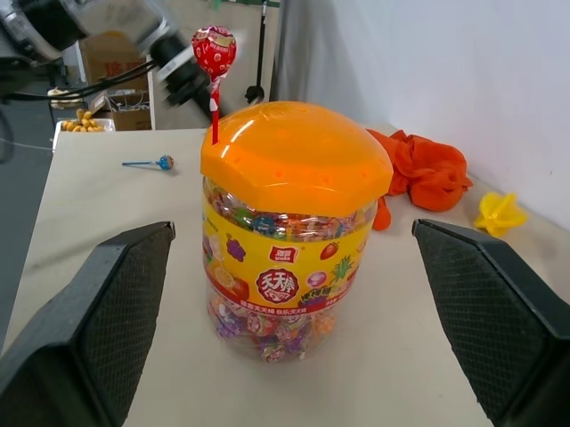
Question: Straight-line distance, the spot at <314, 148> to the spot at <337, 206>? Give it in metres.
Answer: 0.040

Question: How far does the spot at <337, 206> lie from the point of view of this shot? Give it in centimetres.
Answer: 22.3

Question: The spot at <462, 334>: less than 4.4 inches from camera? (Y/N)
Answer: Y

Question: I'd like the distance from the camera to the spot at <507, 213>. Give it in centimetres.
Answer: 50.4

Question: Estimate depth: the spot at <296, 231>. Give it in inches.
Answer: 9.1

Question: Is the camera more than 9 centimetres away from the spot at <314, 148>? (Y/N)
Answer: Y

